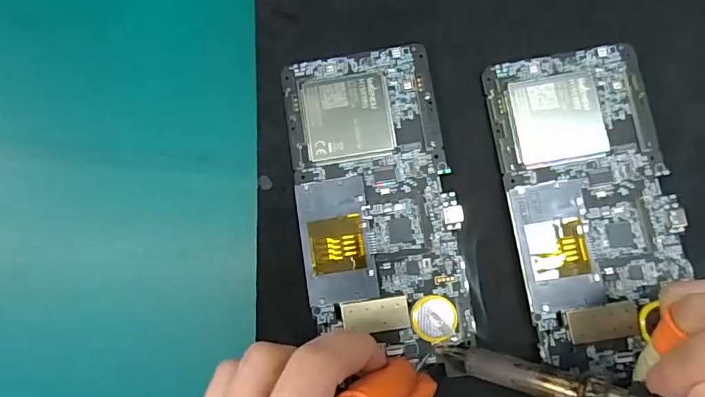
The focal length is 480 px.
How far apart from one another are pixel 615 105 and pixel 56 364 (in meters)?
0.54

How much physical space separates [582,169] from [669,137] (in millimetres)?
44

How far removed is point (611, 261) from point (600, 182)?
3.6 cm

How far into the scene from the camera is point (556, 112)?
22.5 centimetres

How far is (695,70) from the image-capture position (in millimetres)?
231

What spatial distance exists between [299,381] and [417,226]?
94 millimetres

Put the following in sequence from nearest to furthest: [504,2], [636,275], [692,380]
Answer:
[692,380] → [636,275] → [504,2]

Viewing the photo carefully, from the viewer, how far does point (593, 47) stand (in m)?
0.23

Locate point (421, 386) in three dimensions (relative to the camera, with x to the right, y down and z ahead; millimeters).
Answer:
(28, 78, 199)

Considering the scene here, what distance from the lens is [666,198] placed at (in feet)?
0.71

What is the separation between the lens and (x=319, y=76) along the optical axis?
0.23m

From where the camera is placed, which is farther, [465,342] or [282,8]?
[282,8]

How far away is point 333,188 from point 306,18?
0.301ft

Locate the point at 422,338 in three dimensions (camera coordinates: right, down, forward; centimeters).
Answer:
(3.2, 6.3, 21.7)

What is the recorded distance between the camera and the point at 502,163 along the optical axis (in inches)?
8.94

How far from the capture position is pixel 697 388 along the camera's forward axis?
13.8 centimetres

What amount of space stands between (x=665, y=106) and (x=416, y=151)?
0.12 metres

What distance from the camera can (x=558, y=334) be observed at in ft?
0.70

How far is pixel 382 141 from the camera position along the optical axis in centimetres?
22.9

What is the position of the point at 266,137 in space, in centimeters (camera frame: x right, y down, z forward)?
(-4.3, -3.0, 23.8)

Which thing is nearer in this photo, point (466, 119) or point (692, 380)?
point (692, 380)

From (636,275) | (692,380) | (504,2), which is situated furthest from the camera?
(504,2)

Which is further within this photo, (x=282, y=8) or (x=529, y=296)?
(x=282, y=8)
